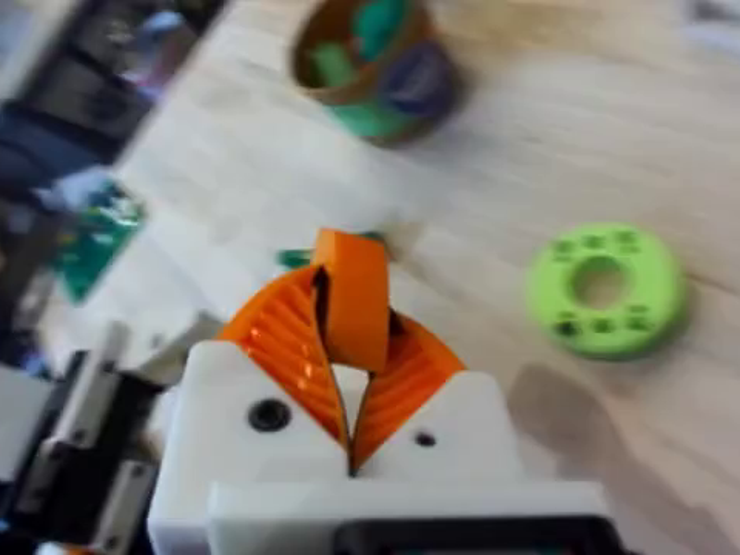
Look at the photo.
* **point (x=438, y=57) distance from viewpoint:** 480 millimeters.
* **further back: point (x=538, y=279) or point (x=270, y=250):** Point (x=270, y=250).
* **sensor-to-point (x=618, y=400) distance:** 339 millimeters.
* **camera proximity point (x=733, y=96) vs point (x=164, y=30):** Point (x=733, y=96).
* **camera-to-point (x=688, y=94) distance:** 400 millimeters.
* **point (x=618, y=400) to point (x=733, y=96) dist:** 218 millimeters.
